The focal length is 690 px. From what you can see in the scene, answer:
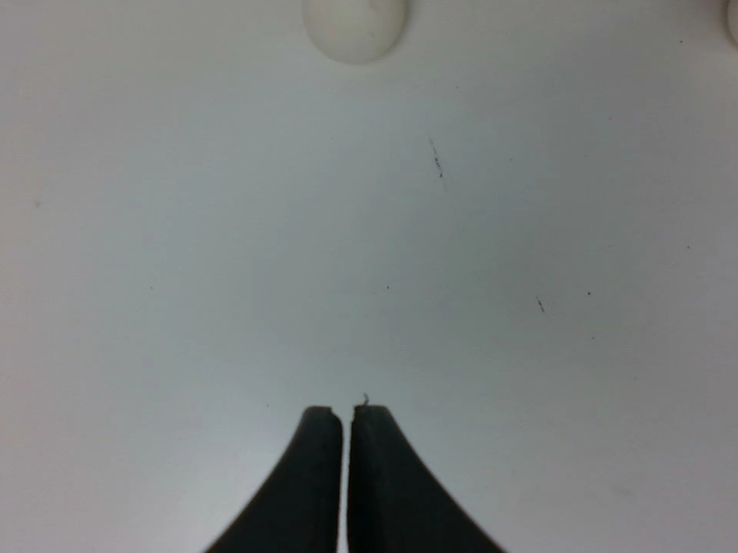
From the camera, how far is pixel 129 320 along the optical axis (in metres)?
0.28

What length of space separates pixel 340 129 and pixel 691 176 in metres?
0.14

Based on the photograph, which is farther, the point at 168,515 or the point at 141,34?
the point at 141,34

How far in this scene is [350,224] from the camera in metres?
0.28

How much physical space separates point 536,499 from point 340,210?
5.38 inches

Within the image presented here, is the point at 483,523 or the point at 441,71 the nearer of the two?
the point at 483,523

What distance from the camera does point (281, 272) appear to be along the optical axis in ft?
0.93

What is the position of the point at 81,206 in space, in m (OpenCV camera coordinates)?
(-0.120, -0.029, 0.286)

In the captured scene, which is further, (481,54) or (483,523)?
(481,54)

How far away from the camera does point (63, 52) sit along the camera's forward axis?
295mm

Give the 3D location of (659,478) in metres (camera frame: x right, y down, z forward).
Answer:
(0.110, 0.077, 0.270)

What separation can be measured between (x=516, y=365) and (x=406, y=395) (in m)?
0.04

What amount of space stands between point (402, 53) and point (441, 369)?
0.13 meters

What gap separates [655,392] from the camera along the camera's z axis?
27.4 centimetres

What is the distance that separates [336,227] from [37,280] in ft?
0.41

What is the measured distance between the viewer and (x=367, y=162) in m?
0.29

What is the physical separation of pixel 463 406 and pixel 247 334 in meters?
0.09

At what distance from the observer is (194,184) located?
28.7cm

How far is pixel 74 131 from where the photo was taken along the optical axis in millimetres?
290

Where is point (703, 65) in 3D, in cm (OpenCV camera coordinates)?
(13.4, -8.5, 29.0)

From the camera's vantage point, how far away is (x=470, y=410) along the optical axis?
274mm
